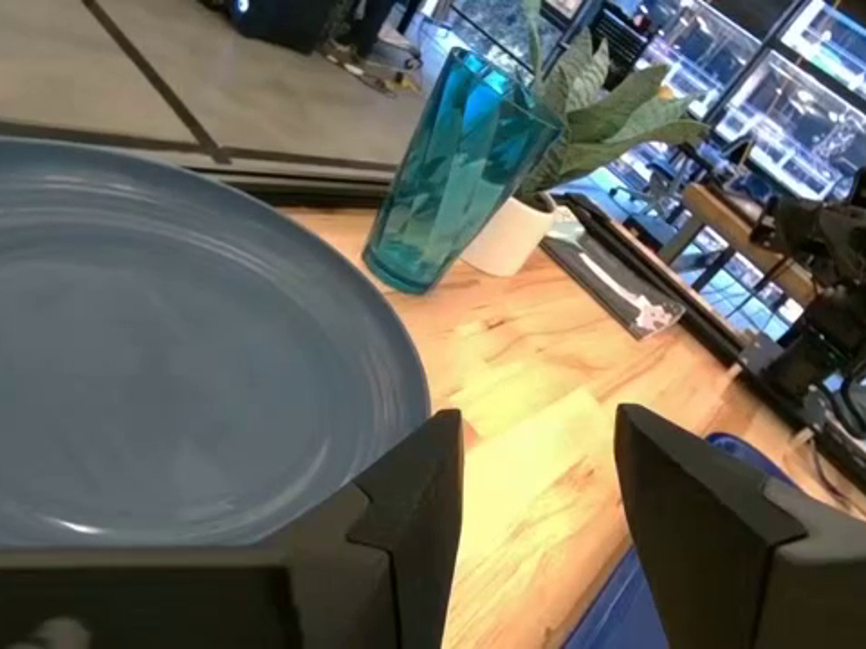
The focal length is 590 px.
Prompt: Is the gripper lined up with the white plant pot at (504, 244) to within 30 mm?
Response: no

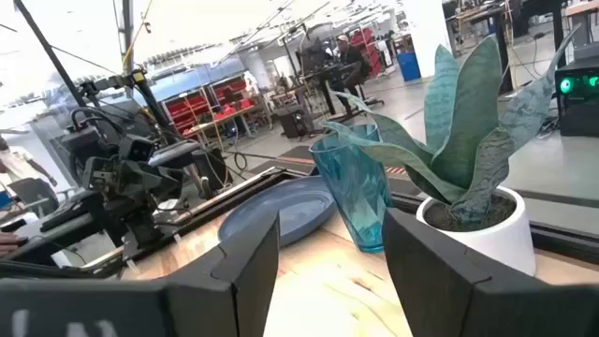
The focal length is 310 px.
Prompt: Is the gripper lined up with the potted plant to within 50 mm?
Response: no

